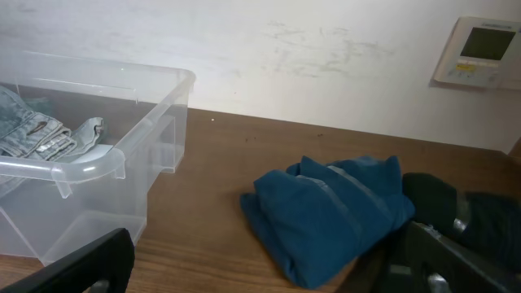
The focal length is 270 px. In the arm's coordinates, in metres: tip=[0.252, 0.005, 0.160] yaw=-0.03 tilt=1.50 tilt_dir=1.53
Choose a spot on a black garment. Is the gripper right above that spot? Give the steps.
Black garment: at (491, 234)
Where the gripper would land: below the image
Offset right in the image ~ 0.305 m
Offset up in the image ~ 0.165 m
Image right, in the arm's axes = (cos(yaw), sin(yaw)) = (cos(-0.03), sin(-0.03)) = (1.000, -0.030)
Image up, in the arm's axes = (-sin(yaw), cos(yaw)) = (0.030, 1.000)
Move = offset right * image right + offset up * image up = 0.305 * (1.000, -0.030) + 0.165 * (0.030, 1.000) = (0.310, 0.156) m
Target = tip + move = (0.252, 0.005) + (0.310, 0.156) = (0.562, 0.161) m
Distance to move = sqrt(0.310**2 + 0.156**2) = 0.347 m
Lined up (within 0.02 m)? 0.347 >= 0.02, so no
